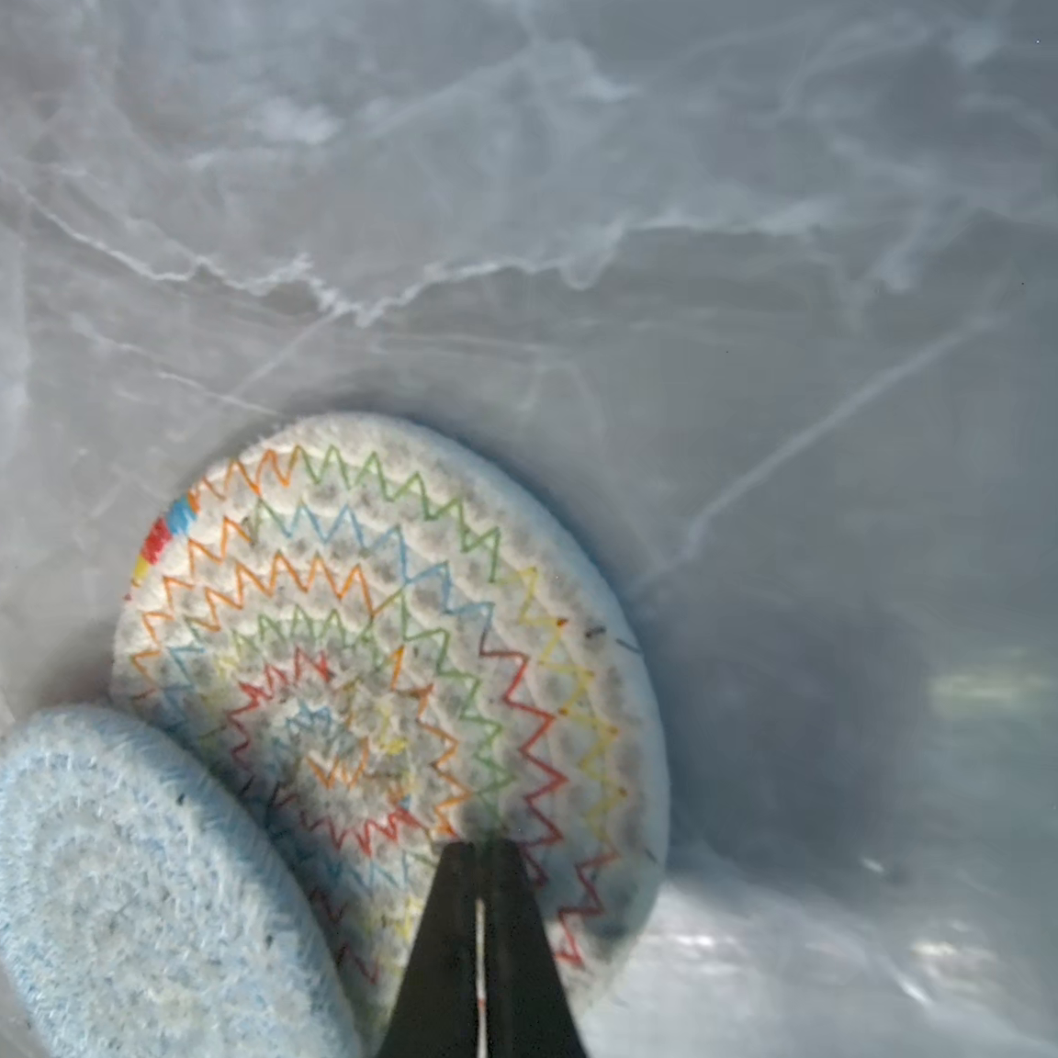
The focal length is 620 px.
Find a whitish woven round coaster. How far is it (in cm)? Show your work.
Position in the image: (374, 638)
Endpoints: (227, 459), (608, 979)
Size in pixels = √((608 − 227)² + (979 − 459)²) = 645 px
Real size ≈ 9.6 cm
Depth = focal length × real size ÷ size in pixels = 620 × 9.6 ÷ 645 = 9.2 cm
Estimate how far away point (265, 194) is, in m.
0.10
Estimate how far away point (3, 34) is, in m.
0.12
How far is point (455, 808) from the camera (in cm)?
9.6
